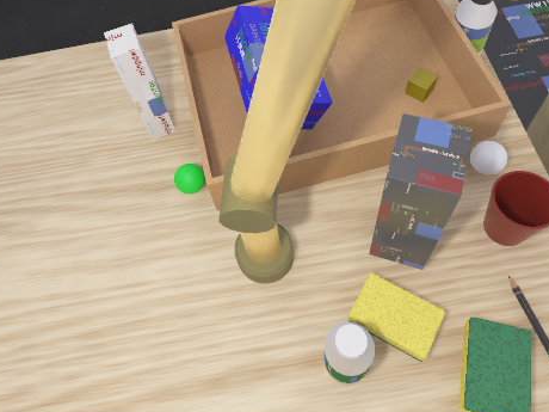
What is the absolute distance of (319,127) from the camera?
749 millimetres

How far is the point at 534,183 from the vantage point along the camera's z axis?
0.62 metres

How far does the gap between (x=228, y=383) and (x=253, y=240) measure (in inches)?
6.82

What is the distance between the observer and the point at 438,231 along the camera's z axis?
54.3cm

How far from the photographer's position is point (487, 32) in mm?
736

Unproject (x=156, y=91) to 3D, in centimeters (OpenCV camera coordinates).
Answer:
(-16.0, -15.5, 67.8)

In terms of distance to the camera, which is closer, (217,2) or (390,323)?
(390,323)

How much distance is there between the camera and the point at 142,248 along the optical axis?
69.0 centimetres

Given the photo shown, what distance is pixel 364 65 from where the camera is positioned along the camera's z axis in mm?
793

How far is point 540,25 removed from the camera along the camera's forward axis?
1.62m

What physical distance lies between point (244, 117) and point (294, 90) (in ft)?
1.48

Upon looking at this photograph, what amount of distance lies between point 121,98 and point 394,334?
53.6cm

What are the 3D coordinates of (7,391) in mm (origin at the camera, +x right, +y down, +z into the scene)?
(-319, 219, 625)

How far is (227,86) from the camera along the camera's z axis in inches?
31.32

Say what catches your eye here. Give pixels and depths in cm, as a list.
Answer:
- bottle [477, 14]: 70.5 cm
- block [420, 85]: 73.1 cm
- box [420, 189]: 48.0 cm

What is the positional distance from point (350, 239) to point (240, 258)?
0.478ft
